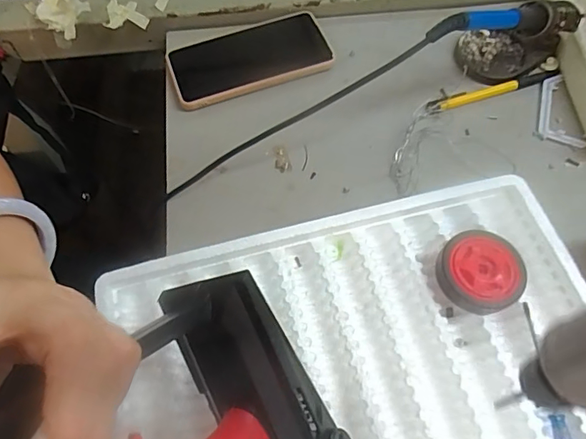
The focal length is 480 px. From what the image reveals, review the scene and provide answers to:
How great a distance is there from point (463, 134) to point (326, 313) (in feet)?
0.717

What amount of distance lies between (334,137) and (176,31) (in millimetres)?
210

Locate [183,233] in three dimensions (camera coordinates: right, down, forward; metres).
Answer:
(-0.096, 0.011, 0.418)

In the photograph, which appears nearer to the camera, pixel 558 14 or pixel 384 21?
pixel 558 14

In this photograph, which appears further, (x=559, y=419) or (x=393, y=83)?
(x=393, y=83)

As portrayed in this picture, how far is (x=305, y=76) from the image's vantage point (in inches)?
19.10

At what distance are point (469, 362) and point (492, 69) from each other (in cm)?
28.6

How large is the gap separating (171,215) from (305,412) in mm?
212

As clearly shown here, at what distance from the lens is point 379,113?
18.48 inches

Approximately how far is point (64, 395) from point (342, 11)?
1.567ft

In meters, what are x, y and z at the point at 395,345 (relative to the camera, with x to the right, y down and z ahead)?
(0.072, 0.088, 0.361)

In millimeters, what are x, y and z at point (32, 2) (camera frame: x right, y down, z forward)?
(-283, -236, 486)

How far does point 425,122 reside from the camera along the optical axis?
18.22 inches

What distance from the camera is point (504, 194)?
1.346 ft

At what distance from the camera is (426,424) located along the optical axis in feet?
1.128

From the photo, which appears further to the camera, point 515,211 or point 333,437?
point 515,211

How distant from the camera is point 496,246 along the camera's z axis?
1.212ft

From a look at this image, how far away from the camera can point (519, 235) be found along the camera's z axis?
0.406 m

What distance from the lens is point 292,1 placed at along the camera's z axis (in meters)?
0.499

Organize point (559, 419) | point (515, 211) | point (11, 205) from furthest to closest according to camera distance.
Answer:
1. point (515, 211)
2. point (559, 419)
3. point (11, 205)

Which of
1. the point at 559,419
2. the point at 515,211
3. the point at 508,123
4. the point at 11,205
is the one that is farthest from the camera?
the point at 508,123

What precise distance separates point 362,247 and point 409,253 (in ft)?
0.117

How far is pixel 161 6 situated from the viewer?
1.630ft
